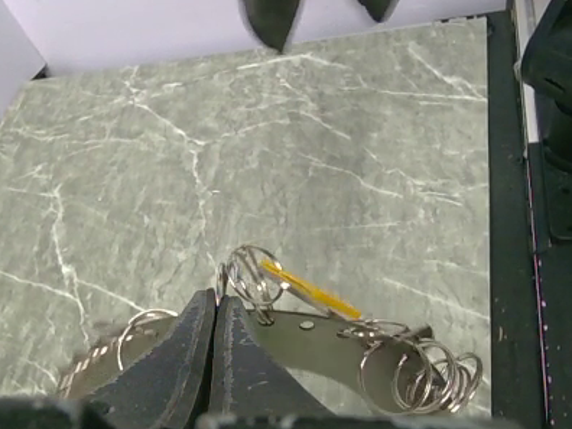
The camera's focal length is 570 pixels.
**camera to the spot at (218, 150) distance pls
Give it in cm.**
Roughly 66.9 cm.

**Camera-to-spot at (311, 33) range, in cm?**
Roughly 80.7 cm.

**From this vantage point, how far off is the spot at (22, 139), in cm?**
Roughly 80.3 cm.

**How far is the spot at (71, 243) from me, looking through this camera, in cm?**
Roughly 63.5 cm.

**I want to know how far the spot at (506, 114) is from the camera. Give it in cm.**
Roughly 59.1 cm.

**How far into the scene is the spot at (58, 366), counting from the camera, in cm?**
Roughly 52.8 cm.

